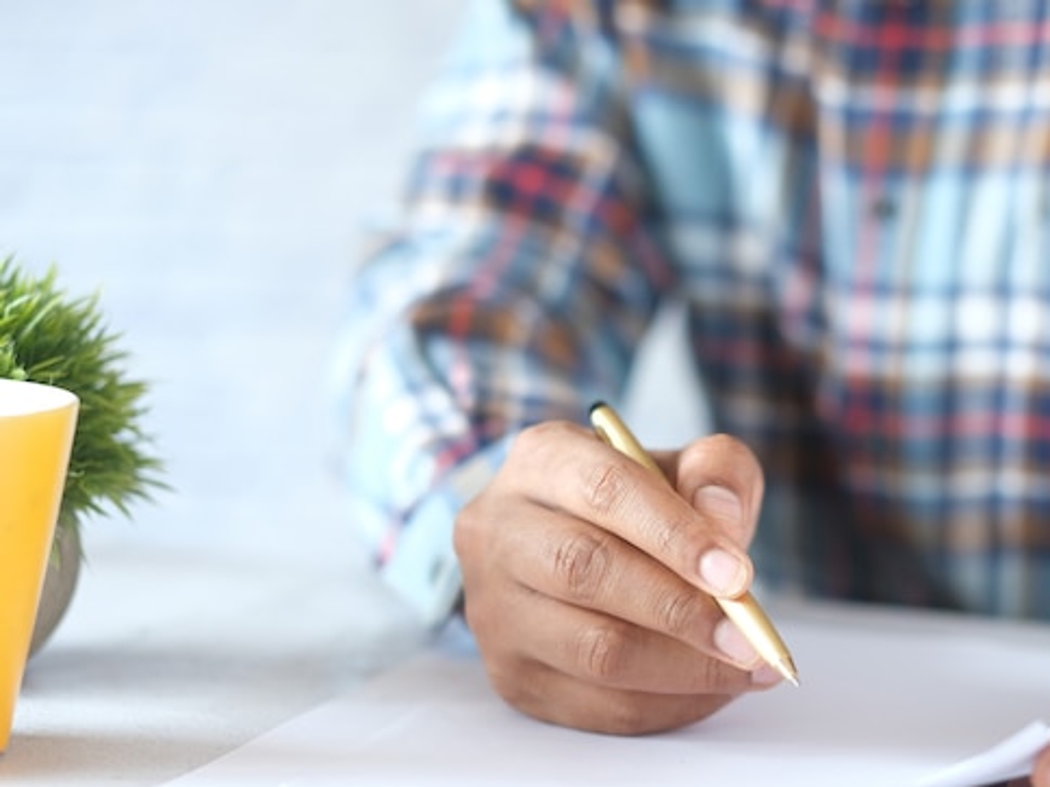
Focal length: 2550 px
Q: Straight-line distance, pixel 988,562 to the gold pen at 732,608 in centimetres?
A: 38.3 centimeters.
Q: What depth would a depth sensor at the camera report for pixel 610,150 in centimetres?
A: 113.4 centimeters.
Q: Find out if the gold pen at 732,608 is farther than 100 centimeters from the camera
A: No.
